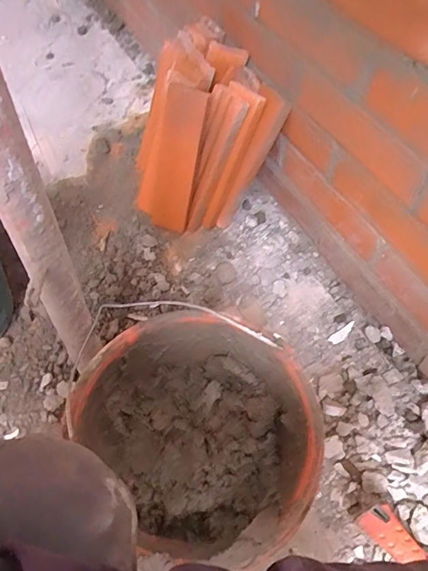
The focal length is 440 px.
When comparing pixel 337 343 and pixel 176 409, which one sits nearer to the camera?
pixel 176 409

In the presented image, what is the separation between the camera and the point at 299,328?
0.66 m

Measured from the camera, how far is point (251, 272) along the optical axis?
0.71 m

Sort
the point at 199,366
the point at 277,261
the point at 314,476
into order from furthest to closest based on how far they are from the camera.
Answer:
the point at 277,261, the point at 199,366, the point at 314,476

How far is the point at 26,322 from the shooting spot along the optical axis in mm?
672

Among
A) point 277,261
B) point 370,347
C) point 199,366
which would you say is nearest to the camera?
point 199,366

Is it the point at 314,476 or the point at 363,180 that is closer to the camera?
the point at 314,476

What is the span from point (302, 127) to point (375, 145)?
0.16 metres

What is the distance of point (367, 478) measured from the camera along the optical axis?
52.7 centimetres

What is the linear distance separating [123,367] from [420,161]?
380 millimetres

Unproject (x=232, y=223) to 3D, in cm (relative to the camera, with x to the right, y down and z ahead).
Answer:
(3.3, -10.8, 76.9)

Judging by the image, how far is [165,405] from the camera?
48.9 centimetres

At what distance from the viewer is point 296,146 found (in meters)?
0.69

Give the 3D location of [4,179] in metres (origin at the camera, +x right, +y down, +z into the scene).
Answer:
(-0.155, -0.079, 0.327)

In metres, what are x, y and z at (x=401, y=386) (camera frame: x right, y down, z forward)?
(0.250, 0.135, 0.589)

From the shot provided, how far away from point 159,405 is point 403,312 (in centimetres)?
34.8

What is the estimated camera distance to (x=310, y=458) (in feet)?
1.34

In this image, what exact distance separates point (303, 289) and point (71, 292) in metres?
0.37

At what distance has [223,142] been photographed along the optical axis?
668mm

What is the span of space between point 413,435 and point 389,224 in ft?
0.87

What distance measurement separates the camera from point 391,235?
1.819 ft

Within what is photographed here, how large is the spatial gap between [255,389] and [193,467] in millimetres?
109

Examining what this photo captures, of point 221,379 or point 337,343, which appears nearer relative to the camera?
point 221,379
